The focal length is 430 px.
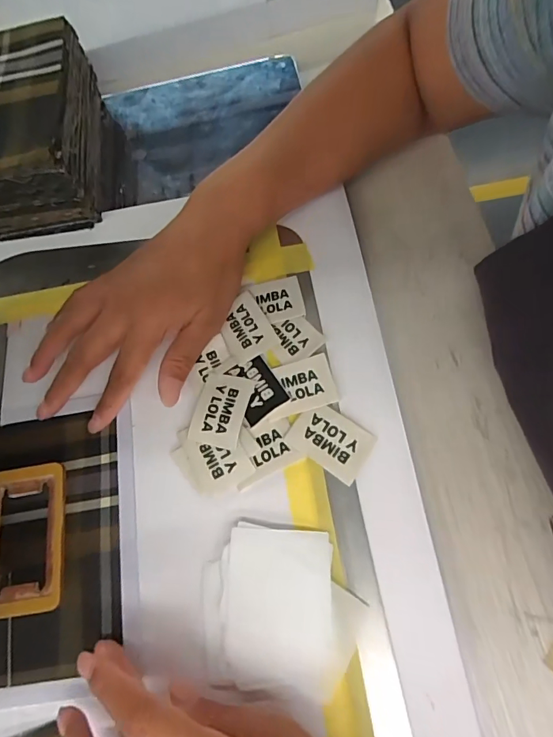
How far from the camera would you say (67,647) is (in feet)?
0.859

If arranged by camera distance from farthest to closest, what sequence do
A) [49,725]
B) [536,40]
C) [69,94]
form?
1. [69,94]
2. [49,725]
3. [536,40]

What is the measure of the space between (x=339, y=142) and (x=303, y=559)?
286 millimetres

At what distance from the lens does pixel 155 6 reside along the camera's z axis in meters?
0.596

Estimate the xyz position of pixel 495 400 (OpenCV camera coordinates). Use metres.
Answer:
(0.145, 0.020, 0.303)

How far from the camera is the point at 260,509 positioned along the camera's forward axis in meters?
0.276

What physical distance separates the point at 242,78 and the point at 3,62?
0.672 ft

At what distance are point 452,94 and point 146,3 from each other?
531mm

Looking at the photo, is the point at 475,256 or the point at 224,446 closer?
the point at 224,446

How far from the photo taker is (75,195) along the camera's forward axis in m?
0.304

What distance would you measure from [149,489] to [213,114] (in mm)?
327

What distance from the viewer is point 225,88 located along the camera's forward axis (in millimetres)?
386

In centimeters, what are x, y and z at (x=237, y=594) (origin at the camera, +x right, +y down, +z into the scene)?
(-2.3, 12.7, 25.7)

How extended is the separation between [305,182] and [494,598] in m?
0.291

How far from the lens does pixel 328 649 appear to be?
9.63 inches

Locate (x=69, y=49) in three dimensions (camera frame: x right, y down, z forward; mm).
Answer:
(-163, -253, 309)

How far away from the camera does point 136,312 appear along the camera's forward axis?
0.891ft

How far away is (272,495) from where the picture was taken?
278mm

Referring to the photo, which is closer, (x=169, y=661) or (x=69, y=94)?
(x=169, y=661)

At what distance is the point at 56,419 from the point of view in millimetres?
301

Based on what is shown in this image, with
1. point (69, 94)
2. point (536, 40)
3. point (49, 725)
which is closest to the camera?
point (536, 40)

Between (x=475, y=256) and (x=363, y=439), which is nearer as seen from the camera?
(x=363, y=439)

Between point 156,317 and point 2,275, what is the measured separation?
0.178 meters
